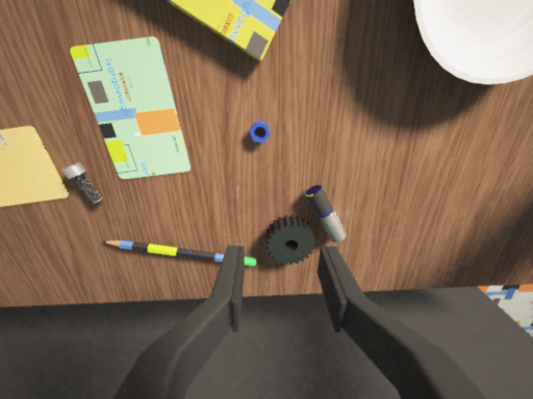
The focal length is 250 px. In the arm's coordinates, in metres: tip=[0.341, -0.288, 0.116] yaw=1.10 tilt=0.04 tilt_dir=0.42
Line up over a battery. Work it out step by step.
Battery: at (325, 213)
Where the gripper would land: (270, 185)
Gap right in the picture ≈ 0.042 m
Gap up in the picture ≈ -0.018 m
Picture right, in the arm's axes = (cos(yaw), sin(yaw)) = (cos(1.10), sin(1.10)) = (0.454, 0.891)
Picture up, in the arm's axes = (-sin(yaw), cos(yaw)) = (-0.891, 0.454)
Move = gap right × picture right + gap up × picture up = 0.042 × (0.454, 0.891) + (-0.018) × (-0.891, 0.454) = (0.035, 0.029) m
Goal = tip + move = (0.341, -0.288) + (0.035, 0.029) = (0.376, -0.259) m
Distance to move = √(0.035² + 0.029²) = 0.045 m
Lined up before the move (within 0.02 m)? 0.045 ≥ 0.02, so no
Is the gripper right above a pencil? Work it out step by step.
Pencil: at (174, 250)
Where the gripper would land: (270, 185)
Gap right in the picture ≈ -0.081 m
Gap up in the picture ≈ -0.058 m
Picture right, in the arm's axes = (cos(yaw), sin(yaw)) = (cos(1.10), sin(1.10)) = (0.454, 0.891)
Picture up, in the arm's axes = (-sin(yaw), cos(yaw)) = (-0.891, 0.454)
Move = gap right × picture right + gap up × picture up = -0.081 × (0.454, 0.891) + (-0.058) × (-0.891, 0.454) = (0.015, -0.099) m
Goal = tip + move = (0.341, -0.288) + (0.015, -0.099) = (0.356, -0.387) m
Distance to move = √(0.015² + (-0.099)²) = 0.100 m
Lined up (within 0.02 m)? 0.100 ≥ 0.02, so no
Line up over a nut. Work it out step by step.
Nut: at (256, 137)
Where the gripper would land: (270, 185)
Gap right in the picture ≈ -0.011 m
Gap up in the picture ≈ 0.038 m
Picture right, in the arm's axes = (cos(yaw), sin(yaw)) = (cos(1.10), sin(1.10)) = (0.454, 0.891)
Picture up, in the arm's axes = (-sin(yaw), cos(yaw)) = (-0.891, 0.454)
Move = gap right × picture right + gap up × picture up = -0.011 × (0.454, 0.891) + 0.038 × (-0.891, 0.454) = (-0.039, 0.007) m
Goal = tip + move = (0.341, -0.288) + (-0.039, 0.007) = (0.302, -0.281) m
Distance to move = √((-0.039)² + 0.007²) = 0.040 m
Lined up before the move (within 0.02 m)? 0.040 ≥ 0.02, so no
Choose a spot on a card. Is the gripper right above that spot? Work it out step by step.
Card: at (133, 106)
Where the gripper would land: (270, 185)
Gap right in the picture ≈ -0.093 m
Gap up in the picture ≈ 0.057 m
Picture right, in the arm's axes = (cos(yaw), sin(yaw)) = (cos(1.10), sin(1.10)) = (0.454, 0.891)
Picture up, in the arm's axes = (-sin(yaw), cos(yaw)) = (-0.891, 0.454)
Move = gap right × picture right + gap up × picture up = -0.093 × (0.454, 0.891) + 0.057 × (-0.891, 0.454) = (-0.093, -0.057) m
Goal = tip + move = (0.341, -0.288) + (-0.093, -0.057) = (0.248, -0.345) m
Distance to move = √((-0.093)² + (-0.057)²) = 0.109 m
Lined up (within 0.02 m)? 0.109 ≥ 0.02, so no
